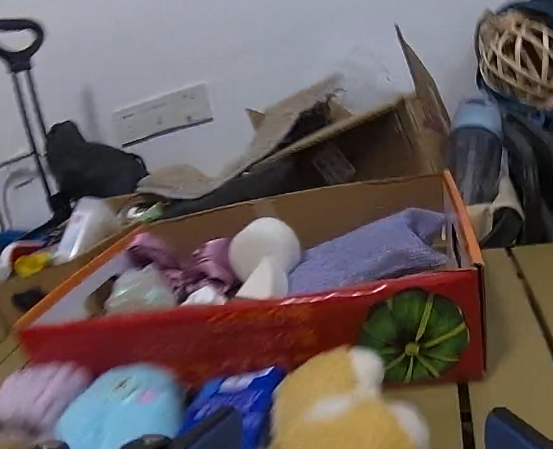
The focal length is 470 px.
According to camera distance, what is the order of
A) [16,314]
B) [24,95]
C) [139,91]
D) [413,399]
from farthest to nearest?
[139,91] > [24,95] > [16,314] > [413,399]

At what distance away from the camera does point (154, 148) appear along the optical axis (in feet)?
3.629

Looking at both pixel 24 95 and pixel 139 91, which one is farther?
pixel 139 91

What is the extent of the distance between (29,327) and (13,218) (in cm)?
116.5

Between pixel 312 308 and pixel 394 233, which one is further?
pixel 394 233

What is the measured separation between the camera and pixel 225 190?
534 millimetres

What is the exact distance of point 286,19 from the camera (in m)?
0.936

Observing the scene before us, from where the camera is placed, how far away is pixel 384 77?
85.5cm

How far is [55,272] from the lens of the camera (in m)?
0.487

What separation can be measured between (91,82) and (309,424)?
45.08 inches

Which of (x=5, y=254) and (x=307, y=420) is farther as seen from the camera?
(x=5, y=254)

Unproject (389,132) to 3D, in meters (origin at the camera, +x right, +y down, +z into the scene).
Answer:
(0.140, -0.119, 0.580)

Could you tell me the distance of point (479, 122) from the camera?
53.9 centimetres

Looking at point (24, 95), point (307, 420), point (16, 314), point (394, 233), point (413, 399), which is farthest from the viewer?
point (24, 95)

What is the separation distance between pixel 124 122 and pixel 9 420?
94.4 cm

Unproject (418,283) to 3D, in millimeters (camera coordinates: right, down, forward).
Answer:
(69, 28, 219)

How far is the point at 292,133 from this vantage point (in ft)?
2.145

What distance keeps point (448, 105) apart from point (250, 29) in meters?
0.449

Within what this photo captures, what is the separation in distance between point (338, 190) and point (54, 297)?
0.906ft

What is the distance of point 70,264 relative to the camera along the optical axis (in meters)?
0.479

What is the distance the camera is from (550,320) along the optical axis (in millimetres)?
264

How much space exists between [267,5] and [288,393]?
36.47 inches

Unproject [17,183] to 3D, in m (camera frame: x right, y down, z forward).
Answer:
(-0.774, -0.150, 1.242)
